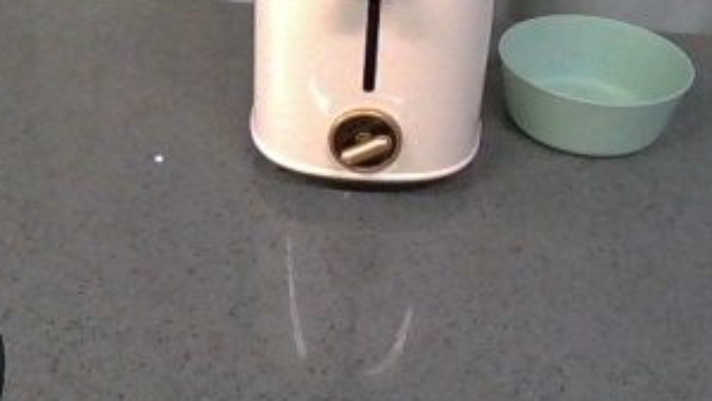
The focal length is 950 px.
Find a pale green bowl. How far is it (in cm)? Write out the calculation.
Location: (601, 112)
Edge pixels: (504, 85), (691, 85)
Apparent size = 691 - 504 = 187 px
Actual size ≈ 11.4 cm
Depth = focal length * actual size / apparent size = 950 * 11.4 / 187 = 57.9 cm
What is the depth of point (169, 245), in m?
0.51
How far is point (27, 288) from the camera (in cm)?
47.4
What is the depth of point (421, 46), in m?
0.48
